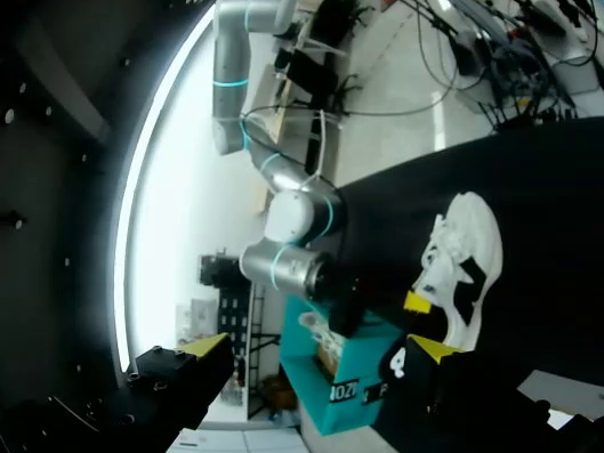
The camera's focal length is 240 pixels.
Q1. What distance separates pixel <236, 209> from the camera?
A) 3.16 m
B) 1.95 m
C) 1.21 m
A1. A)

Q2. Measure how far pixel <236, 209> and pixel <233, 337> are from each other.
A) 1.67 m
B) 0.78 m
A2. A)

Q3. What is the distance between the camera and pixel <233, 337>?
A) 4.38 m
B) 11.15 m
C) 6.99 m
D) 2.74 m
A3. D)

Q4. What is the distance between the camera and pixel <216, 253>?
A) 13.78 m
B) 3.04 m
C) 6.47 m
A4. B)

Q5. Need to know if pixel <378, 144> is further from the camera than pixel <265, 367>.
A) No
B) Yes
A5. A)

